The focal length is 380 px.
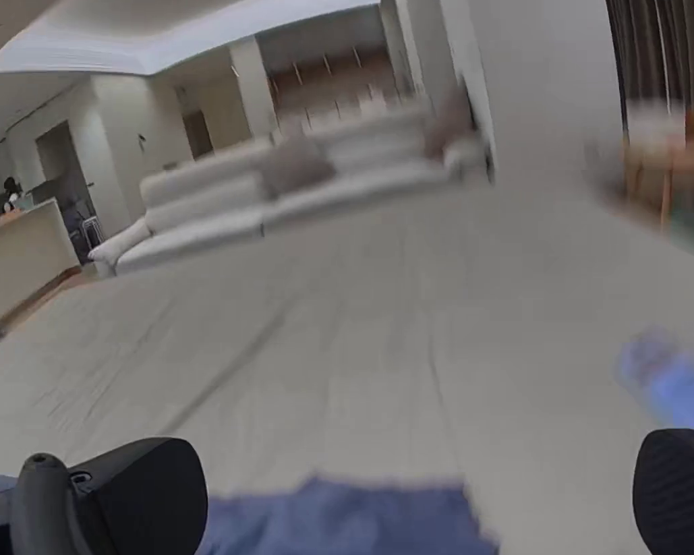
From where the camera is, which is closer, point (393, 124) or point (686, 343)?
point (686, 343)

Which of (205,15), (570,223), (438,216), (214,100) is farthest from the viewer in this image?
(214,100)

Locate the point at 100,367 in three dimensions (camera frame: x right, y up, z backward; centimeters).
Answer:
(-50.6, -18.5, -67.7)

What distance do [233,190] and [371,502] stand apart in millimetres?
2612

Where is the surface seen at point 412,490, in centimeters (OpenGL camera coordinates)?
(5.4, -19.8, -31.8)

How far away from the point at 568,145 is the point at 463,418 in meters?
1.928

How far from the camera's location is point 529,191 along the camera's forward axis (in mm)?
985

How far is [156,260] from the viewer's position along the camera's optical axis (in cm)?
233.3

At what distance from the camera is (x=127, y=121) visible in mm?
4924

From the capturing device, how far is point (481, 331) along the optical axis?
499 mm

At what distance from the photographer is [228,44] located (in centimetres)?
520.9

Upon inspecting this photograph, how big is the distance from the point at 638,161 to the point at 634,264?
116.7 cm

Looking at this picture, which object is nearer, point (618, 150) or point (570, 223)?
point (570, 223)

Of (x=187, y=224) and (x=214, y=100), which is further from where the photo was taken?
(x=214, y=100)

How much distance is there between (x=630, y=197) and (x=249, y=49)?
567.9cm

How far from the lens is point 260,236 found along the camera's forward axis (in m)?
2.226

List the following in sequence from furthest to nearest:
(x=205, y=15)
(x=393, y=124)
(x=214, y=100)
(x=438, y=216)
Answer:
(x=214, y=100) > (x=205, y=15) > (x=393, y=124) > (x=438, y=216)

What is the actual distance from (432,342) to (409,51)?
409.7 centimetres

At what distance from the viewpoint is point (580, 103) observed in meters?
1.635

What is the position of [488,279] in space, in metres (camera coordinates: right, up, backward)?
(0.237, -0.005, -0.613)

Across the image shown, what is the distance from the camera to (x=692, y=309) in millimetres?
369

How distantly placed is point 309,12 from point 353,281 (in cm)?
552.5

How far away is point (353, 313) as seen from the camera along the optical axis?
638 mm
